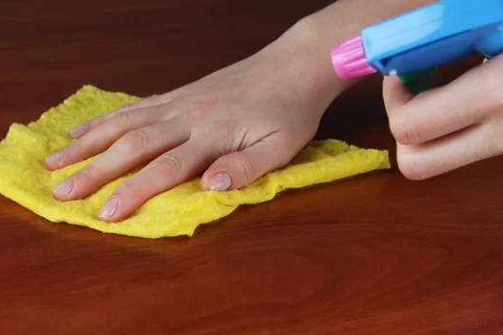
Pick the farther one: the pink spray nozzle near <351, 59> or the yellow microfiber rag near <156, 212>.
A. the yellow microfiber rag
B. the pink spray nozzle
A
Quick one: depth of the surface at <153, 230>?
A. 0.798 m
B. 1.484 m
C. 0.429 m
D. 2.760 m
A
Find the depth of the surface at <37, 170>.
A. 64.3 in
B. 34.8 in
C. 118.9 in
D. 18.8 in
B
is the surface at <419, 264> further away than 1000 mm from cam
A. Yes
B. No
B
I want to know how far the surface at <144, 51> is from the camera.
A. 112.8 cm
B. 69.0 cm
A
